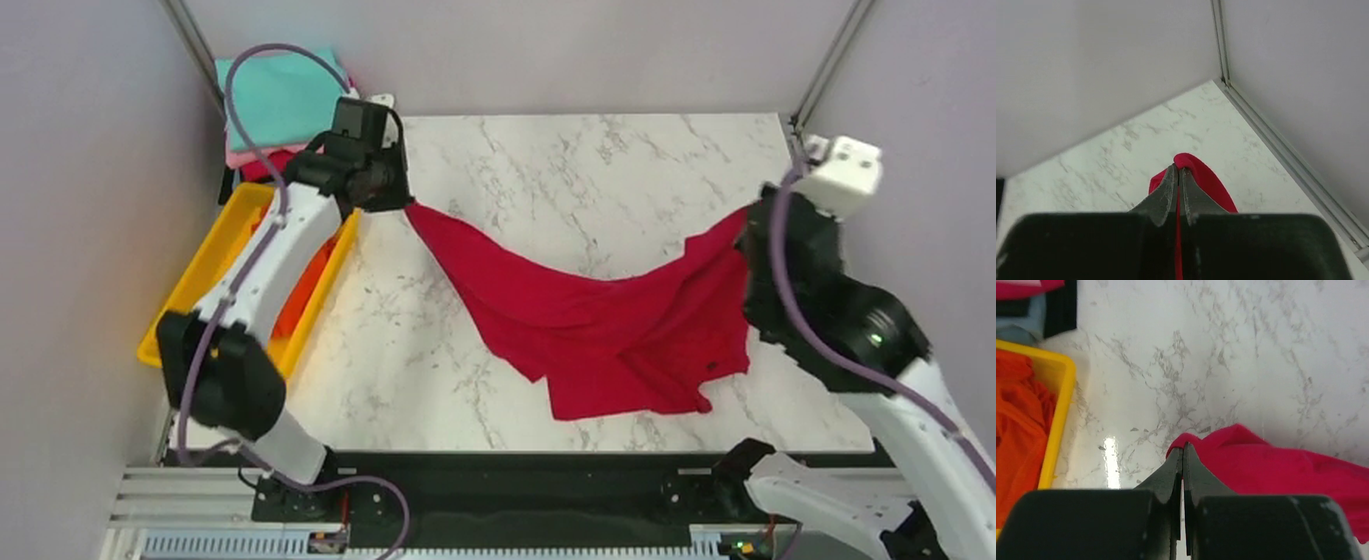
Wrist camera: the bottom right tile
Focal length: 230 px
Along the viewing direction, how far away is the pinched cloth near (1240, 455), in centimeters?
approximately 28.7 centimeters
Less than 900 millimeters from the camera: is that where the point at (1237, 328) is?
yep
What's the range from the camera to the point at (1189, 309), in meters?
approximately 0.417 meters
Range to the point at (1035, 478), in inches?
approximately 12.7 inches
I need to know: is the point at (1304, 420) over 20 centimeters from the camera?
yep
